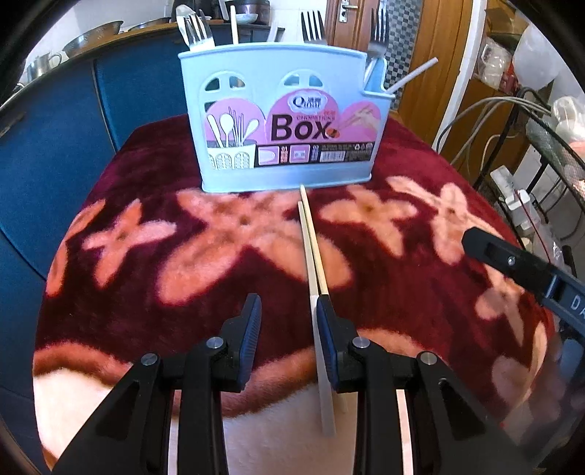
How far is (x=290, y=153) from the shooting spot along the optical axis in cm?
19.3

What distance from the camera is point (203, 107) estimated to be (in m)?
0.145

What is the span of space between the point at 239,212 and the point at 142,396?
16.3cm

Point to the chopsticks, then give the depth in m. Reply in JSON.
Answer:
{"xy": [311, 249], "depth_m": 0.163}

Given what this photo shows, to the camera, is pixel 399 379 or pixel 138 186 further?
pixel 138 186

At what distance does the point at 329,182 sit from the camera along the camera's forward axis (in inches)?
9.07

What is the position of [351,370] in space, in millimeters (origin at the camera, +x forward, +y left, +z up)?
(68, -21, -45)

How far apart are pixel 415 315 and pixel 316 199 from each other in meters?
0.135

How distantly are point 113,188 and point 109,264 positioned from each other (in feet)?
0.441

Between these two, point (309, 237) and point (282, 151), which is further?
point (282, 151)

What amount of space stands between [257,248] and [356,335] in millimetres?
104

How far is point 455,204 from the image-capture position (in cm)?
23.2

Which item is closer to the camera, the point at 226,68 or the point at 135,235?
the point at 226,68

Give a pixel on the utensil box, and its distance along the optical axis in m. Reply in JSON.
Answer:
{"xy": [283, 121], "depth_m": 0.165}

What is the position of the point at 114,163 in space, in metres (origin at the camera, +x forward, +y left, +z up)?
(0.255, 0.279, 0.127)

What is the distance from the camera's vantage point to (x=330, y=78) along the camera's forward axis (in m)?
0.141

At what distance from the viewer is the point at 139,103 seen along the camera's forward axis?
438mm

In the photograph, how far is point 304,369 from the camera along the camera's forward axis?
4.53 inches

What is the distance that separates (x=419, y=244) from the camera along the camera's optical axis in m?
0.179
